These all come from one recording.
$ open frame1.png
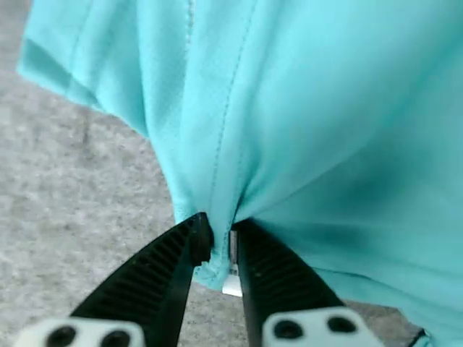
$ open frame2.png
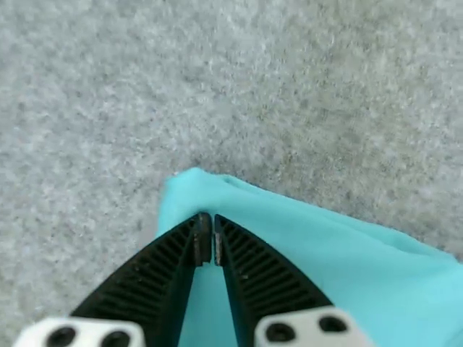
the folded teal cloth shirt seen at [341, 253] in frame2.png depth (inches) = 6
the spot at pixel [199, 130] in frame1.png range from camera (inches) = 4
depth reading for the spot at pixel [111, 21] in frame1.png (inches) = 4
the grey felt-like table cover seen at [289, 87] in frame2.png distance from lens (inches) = 6
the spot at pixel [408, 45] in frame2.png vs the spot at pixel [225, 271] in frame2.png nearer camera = spot at pixel [225, 271] in frame2.png
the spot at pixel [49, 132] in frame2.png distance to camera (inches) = 5
